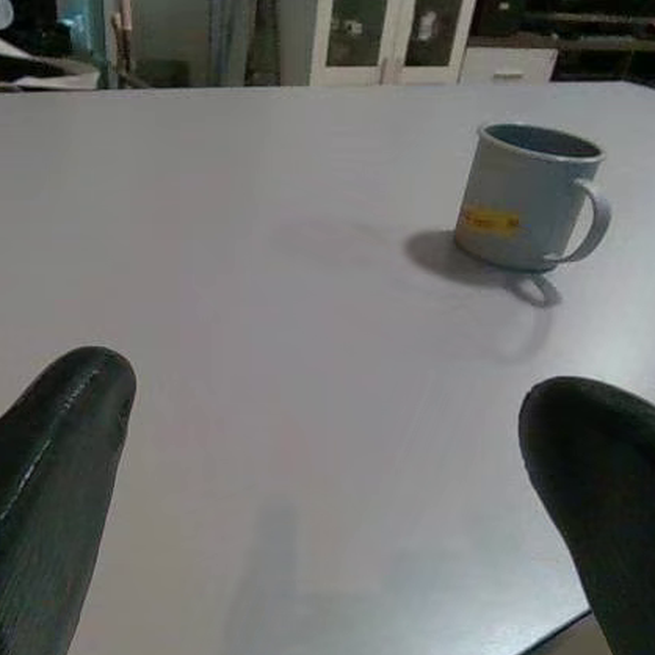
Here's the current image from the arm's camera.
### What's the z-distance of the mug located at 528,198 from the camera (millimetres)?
404 mm

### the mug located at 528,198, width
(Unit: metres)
0.094 m

